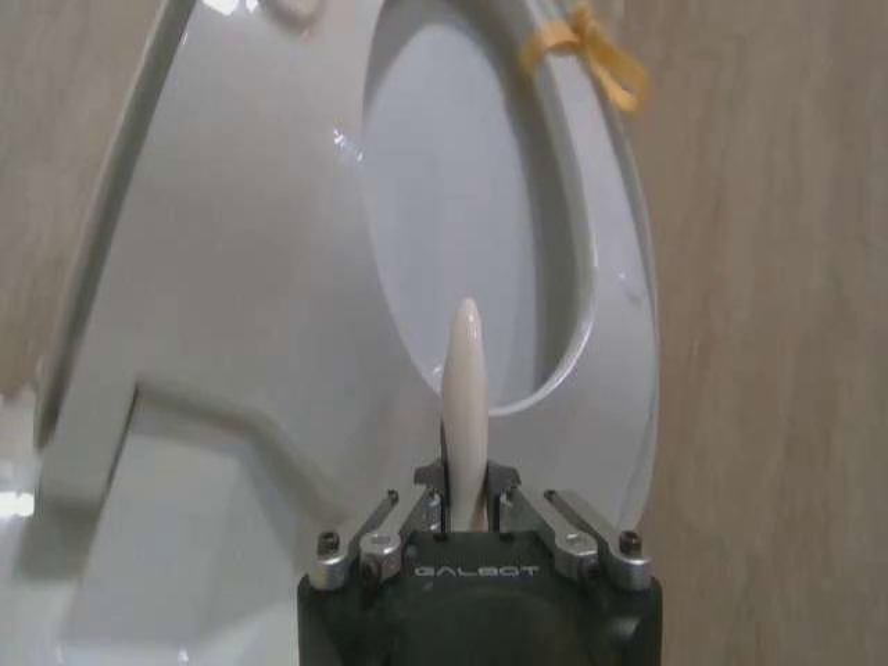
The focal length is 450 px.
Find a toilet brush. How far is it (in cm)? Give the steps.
Location: (466, 403)
Endpoints: (441, 414), (487, 414)
Span in pixels = 487 - 441 = 46 px
Physical span ≈ 1.9 cm
Distance = focal length * physical span / span in pixels = 450 * 1.9 / 46 = 18.6 cm
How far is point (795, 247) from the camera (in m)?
0.596
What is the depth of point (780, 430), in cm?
55.3
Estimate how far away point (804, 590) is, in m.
0.497
